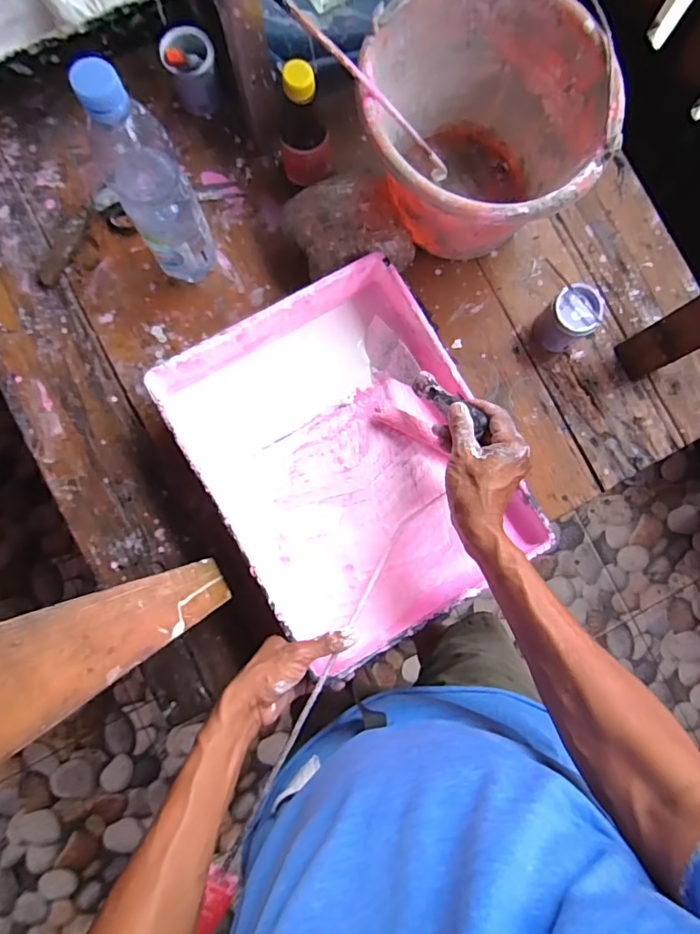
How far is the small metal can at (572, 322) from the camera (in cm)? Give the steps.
Opposite edges: (597, 289), (543, 351)
Real size ≈ 9.5 cm
Size in the image = √((597 − 543)² + (351 − 289)²) = 82 px
Focal length ≈ 510 px
Depth = focal length × real size / size in the image = 510 × 9.5 / 82 = 59.1 cm
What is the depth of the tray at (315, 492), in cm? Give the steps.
Opposite edges: (256, 313), (433, 620)
Real size ≈ 37.6 cm
Size in the image = √((433 − 256)² + (620 − 313)²) = 354 px
Depth = focal length × real size / size in the image = 510 × 37.6 / 354 = 54.2 cm
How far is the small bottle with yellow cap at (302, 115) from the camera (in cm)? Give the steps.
Opposite edges: (293, 58), (308, 186)
Real size ≈ 13.8 cm
Size in the image = √((308 − 293)² + (186 − 58)²) = 129 px
Depth = focal length × real size / size in the image = 510 × 13.8 / 129 = 54.6 cm
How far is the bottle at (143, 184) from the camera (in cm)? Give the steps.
Opposite edges: (87, 56), (194, 283)
Real size ≈ 23.5 cm
Size in the image = √((194 − 87)² + (283 − 56)²) = 251 px
Depth = focal length × real size / size in the image = 510 × 23.5 / 251 = 47.7 cm
